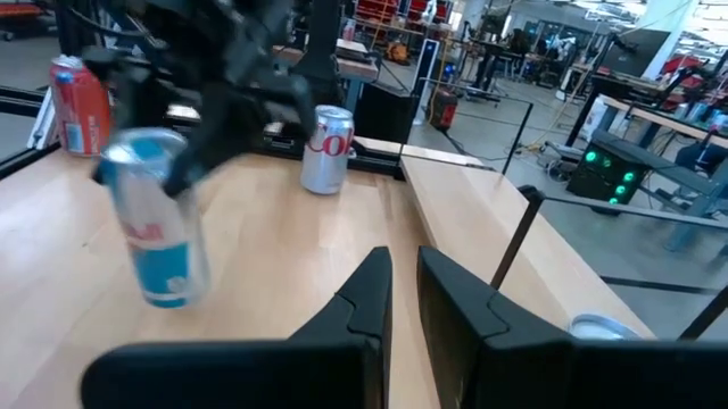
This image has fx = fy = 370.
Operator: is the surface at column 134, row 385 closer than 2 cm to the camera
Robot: no
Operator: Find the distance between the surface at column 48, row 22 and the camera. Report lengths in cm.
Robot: 396.2 cm
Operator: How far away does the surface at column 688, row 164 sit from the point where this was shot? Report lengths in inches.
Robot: 106.2 in
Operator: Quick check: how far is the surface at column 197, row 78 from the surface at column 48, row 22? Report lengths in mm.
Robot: 5269 mm
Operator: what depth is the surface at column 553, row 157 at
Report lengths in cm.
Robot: 371.9 cm
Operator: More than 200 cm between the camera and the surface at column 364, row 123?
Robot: yes
